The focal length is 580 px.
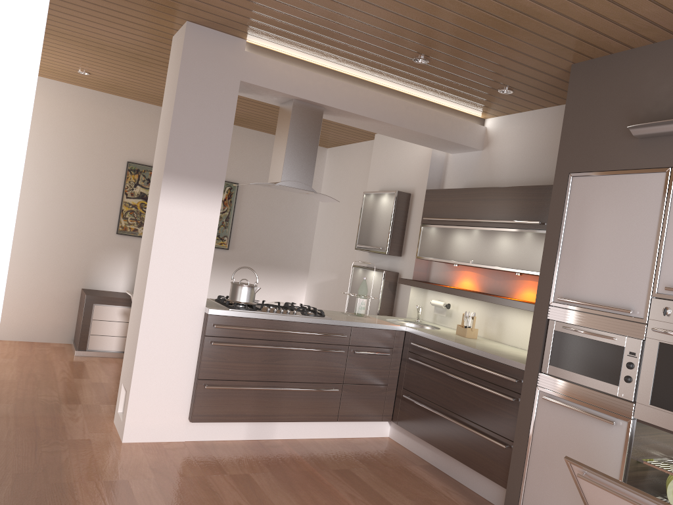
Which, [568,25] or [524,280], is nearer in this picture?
[568,25]

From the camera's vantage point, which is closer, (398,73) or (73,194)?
(398,73)

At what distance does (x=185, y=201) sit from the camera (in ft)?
12.4

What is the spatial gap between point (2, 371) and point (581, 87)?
4.85 m

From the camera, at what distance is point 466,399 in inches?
153

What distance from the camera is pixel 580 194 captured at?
326cm

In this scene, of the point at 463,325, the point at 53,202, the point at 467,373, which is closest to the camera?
the point at 467,373

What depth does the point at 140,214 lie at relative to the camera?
6.44 meters

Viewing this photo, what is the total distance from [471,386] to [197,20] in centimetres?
294

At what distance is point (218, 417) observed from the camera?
12.8 ft

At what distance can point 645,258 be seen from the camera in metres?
2.87

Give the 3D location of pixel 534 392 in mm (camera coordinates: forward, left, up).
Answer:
(3343, -1136, -805)

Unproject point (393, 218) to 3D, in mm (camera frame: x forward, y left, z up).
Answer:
(5395, -526, 313)

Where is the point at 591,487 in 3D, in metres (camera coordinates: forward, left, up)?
(2.56, -1.12, -1.03)

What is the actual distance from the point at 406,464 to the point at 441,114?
8.79 ft

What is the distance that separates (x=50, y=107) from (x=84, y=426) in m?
3.60

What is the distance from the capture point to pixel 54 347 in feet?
19.5

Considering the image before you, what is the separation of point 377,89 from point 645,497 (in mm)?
3195

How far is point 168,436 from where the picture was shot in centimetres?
382

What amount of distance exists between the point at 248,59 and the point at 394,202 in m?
2.04

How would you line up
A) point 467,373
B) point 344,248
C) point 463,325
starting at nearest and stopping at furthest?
point 467,373
point 463,325
point 344,248

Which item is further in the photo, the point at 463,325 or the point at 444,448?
the point at 463,325

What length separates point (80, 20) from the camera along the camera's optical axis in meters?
4.00
